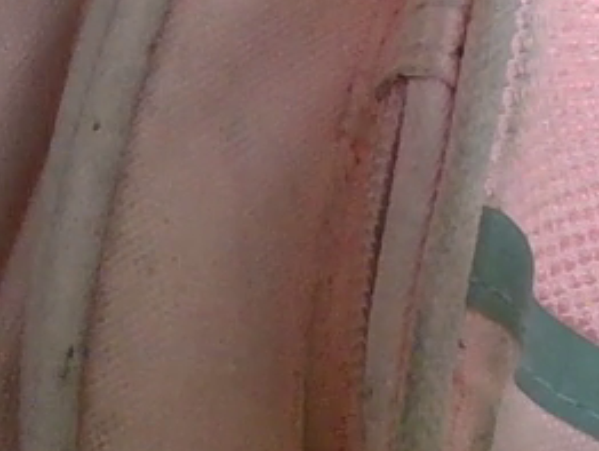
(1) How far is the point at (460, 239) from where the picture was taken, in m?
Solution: 0.087 m, roughly.
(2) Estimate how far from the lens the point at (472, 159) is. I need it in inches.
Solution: That's 3.5 in.
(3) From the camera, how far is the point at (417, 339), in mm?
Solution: It's 86 mm away.
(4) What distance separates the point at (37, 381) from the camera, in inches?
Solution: The point at (37, 381) sits about 3.7 in away.
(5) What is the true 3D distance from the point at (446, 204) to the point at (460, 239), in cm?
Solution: Around 0.4 cm, point to point.
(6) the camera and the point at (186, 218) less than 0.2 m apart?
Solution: Yep
